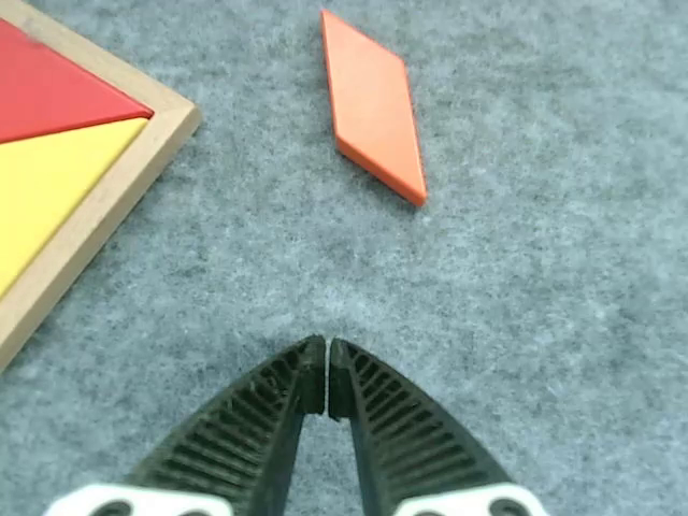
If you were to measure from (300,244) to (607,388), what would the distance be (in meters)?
0.10

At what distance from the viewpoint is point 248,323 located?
14.6cm

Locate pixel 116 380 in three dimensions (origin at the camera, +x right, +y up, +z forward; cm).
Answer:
(-7.0, -3.6, 14.3)

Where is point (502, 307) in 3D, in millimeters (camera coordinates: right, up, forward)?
(44, -15, 145)

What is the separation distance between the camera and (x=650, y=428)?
0.445 feet

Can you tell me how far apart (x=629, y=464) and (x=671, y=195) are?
0.08 m

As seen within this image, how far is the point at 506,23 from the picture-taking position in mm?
173

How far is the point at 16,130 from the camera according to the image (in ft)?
0.50

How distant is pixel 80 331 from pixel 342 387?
8.8 cm

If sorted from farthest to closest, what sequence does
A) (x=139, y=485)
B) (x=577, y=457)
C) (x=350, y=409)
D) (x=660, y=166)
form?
1. (x=660, y=166)
2. (x=577, y=457)
3. (x=350, y=409)
4. (x=139, y=485)

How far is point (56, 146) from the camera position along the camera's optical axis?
0.499 ft

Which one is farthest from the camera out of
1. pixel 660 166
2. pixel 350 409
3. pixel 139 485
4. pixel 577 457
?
pixel 660 166

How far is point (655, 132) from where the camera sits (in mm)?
159

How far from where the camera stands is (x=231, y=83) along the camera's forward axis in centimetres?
16.8

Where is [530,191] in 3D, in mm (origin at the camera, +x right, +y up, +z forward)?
(55, 21, 155)

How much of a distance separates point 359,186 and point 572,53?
0.291 ft

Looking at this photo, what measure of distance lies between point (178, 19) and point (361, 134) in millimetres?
84

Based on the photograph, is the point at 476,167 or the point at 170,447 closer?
the point at 170,447

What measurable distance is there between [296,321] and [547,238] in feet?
0.27

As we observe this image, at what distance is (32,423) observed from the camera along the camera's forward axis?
0.14 meters

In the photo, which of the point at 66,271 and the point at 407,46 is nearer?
the point at 66,271

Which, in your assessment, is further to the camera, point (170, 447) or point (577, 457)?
point (577, 457)

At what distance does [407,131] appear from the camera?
15.3cm
